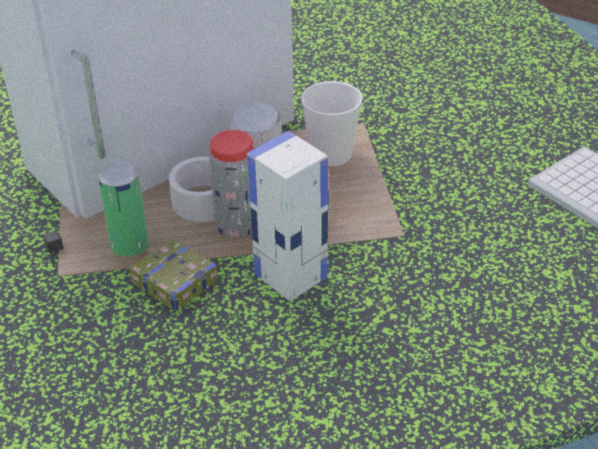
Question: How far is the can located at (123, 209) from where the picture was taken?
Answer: Close to 1.35 m.

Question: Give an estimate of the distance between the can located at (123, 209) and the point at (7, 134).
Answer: Around 0.40 m.

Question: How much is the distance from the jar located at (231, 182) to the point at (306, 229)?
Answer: Around 0.14 m, point to point.

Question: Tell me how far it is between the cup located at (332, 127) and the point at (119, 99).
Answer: I get 0.32 m.

